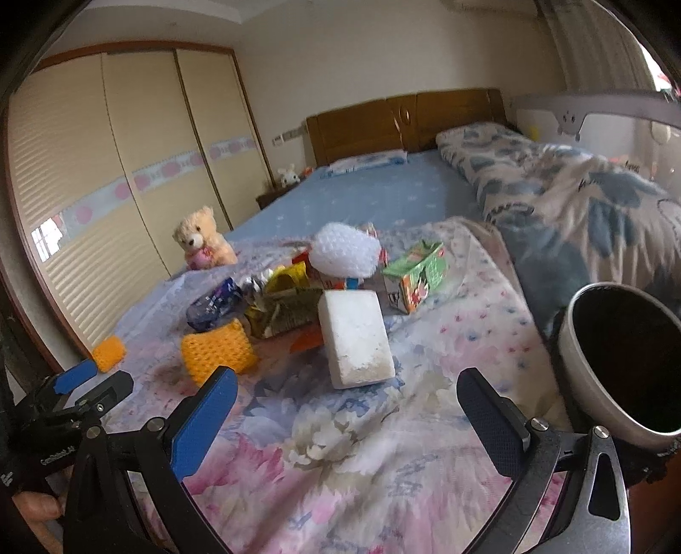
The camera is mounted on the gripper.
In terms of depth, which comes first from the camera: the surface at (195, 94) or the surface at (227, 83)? surface at (195, 94)
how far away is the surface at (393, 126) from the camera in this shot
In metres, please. 1.90
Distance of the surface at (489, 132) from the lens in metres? 1.40
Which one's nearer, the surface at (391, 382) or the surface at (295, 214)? surface at (391, 382)
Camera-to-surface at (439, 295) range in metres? 0.29
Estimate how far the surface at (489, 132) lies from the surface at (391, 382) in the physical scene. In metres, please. 1.96
